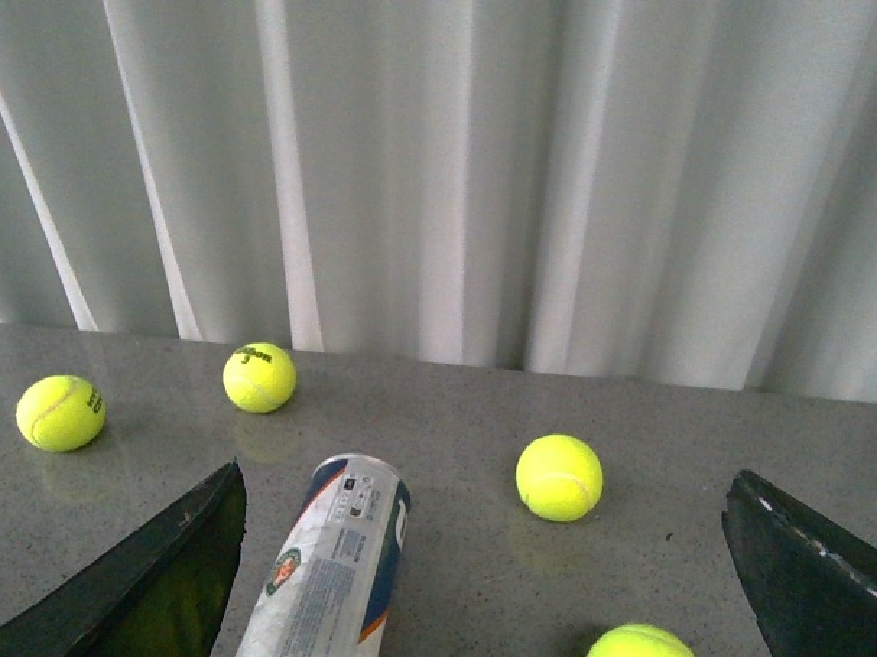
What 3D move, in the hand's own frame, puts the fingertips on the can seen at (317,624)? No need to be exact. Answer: Left: 7 centimeters, down: 20 centimeters, forward: 11 centimeters.
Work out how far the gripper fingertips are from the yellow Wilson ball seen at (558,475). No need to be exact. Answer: Roughly 34 centimeters.
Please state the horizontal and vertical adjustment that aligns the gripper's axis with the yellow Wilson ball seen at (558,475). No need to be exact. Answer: Right: 9 centimeters, down: 22 centimeters.
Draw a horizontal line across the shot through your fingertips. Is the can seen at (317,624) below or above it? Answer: Below.
